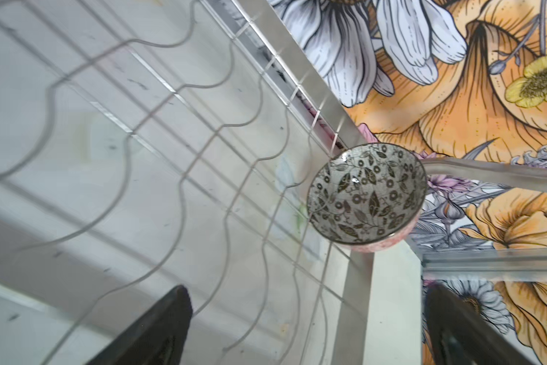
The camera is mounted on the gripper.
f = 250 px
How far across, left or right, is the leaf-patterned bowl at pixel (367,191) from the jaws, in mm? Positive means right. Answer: 73
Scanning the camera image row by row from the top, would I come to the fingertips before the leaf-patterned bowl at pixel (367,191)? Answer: no
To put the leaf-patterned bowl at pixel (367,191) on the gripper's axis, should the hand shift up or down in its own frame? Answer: down
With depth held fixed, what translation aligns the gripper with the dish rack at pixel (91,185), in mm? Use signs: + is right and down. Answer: (-137, -2)
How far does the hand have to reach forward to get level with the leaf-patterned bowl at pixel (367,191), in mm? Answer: 179
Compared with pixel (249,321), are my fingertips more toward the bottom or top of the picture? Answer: top
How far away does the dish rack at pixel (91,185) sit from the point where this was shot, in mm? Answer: 158
